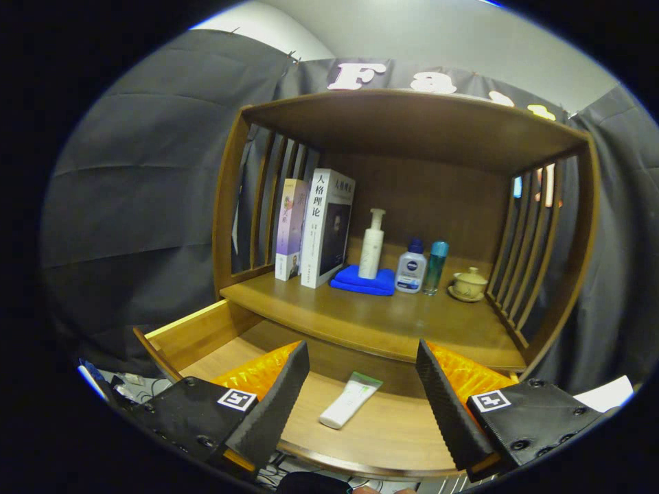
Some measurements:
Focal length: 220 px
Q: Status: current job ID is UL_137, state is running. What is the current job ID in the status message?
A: UL_137
Q: Between the white pump bottle at (371, 245) and the surface at (335, 297), which is at greater depth?
A: The white pump bottle at (371, 245) is the more distant one.
Q: How far are the saucer at (467, 299) and the small white bottle at (411, 268) from each other, in centimeters? No need to be exact.
A: Straight line: 15 cm.
Q: At what distance from the camera does the small white bottle at (411, 268) appear, in centimeters? No need to be exact.
A: 44 cm, roughly.
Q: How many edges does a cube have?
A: Twelve edges
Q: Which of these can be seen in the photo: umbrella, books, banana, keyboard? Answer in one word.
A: Books
Q: Need depth of the saucer at (467, 299) from the camera. (Unit: centimeters) No need to be exact.
A: Around 41 cm.
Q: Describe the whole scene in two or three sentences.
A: A wooden shelf unit holds two books, a folded blue cloth, several bottles and a small lidded cup on a saucer. Below it, an open drawer contains a white tube, with the two jaws of a gripper reaching in from either side. Dark fabric hangs around the unit, with large cut-out letters along the top.
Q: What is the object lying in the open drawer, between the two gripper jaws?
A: It is a white squeeze tube with a green end.
